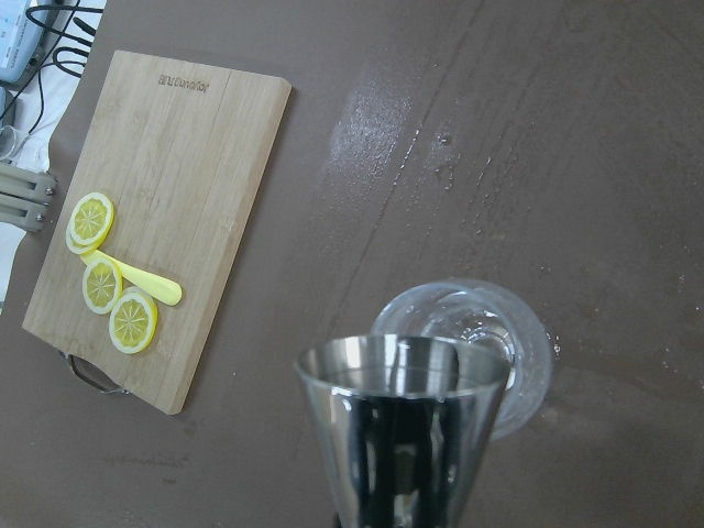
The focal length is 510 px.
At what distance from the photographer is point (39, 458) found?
0.560m

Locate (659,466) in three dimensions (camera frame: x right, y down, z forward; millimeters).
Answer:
(197, 129, 328)

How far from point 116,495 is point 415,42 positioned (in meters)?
0.516

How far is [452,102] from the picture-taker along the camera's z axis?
0.418 m

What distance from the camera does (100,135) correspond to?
562 millimetres

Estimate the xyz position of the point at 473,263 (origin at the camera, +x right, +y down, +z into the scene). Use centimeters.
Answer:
(9.3, -0.3, 39.4)

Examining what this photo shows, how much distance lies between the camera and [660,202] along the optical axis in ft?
1.139

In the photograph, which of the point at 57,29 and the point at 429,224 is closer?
the point at 429,224

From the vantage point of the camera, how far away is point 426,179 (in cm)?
41.9

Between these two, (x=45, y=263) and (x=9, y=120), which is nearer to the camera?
(x=45, y=263)

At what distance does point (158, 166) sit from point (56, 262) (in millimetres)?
167

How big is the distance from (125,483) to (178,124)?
362 mm

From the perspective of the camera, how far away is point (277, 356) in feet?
1.490

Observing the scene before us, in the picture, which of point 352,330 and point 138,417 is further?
point 138,417

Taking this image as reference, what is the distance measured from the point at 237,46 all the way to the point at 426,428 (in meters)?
0.482

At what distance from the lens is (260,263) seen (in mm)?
475

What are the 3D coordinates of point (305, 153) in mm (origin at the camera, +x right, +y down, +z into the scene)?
(-44, -104, 470)

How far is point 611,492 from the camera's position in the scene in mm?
337

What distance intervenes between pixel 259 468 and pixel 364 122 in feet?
1.038

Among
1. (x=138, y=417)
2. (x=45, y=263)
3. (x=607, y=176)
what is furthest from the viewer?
(x=45, y=263)

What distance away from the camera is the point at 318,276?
448mm

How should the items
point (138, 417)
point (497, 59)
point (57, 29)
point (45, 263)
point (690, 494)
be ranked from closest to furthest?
point (690, 494), point (497, 59), point (138, 417), point (45, 263), point (57, 29)

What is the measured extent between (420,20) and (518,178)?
16.8 centimetres
